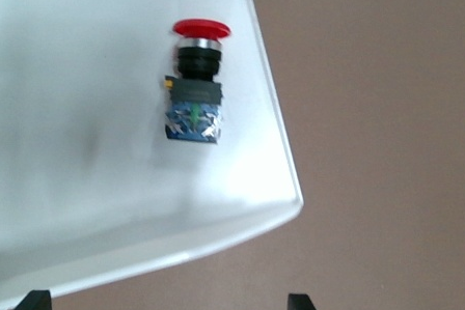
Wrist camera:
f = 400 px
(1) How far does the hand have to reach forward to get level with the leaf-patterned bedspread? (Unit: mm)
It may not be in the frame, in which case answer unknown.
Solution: unknown
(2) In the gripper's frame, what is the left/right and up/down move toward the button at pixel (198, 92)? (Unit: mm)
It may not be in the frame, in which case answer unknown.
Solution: That's 11 millimeters right and 89 millimeters up.
